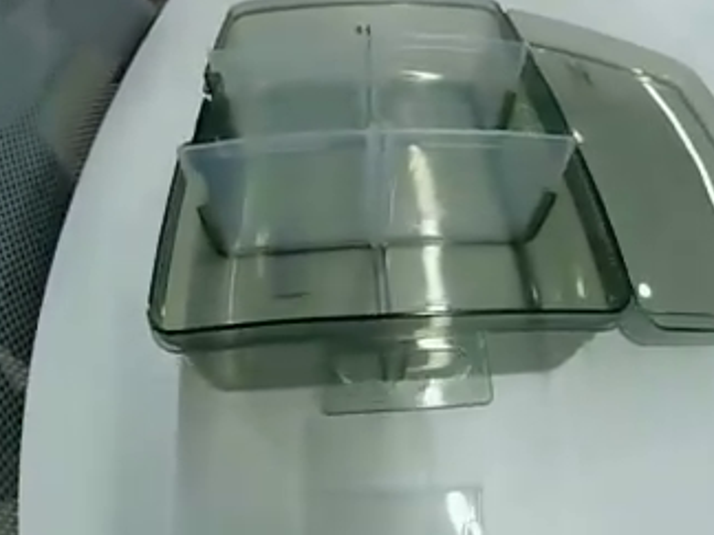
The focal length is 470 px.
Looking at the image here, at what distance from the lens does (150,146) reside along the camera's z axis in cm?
20.3

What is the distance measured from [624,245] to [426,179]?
6.6 centimetres

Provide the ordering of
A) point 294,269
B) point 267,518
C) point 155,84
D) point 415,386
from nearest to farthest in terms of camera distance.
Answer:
1. point 267,518
2. point 415,386
3. point 294,269
4. point 155,84

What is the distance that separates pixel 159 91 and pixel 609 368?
0.250 metres

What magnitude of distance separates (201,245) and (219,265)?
18 millimetres

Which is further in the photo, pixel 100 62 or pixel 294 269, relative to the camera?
pixel 100 62

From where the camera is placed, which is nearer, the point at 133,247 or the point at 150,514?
the point at 150,514

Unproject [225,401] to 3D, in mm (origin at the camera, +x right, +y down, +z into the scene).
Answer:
(-41, 40, 137)

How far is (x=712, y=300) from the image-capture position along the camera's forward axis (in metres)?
0.124

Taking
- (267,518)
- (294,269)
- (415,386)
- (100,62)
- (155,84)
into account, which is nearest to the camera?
(267,518)

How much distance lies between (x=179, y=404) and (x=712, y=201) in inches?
8.47

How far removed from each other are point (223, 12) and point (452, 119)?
0.197 metres

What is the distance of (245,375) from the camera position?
125 millimetres

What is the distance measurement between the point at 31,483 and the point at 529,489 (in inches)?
6.64

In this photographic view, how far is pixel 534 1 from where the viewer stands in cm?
28.6

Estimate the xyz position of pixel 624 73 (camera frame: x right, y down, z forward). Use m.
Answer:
(0.127, -0.105, 0.192)

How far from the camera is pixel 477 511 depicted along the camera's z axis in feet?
0.382

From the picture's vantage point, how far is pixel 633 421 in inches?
5.06

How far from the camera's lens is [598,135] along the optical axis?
16.1 centimetres

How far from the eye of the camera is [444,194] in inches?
5.67

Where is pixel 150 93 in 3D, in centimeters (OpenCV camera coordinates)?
(-11.2, -10.1, 22.8)

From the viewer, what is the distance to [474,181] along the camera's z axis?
13.8 cm
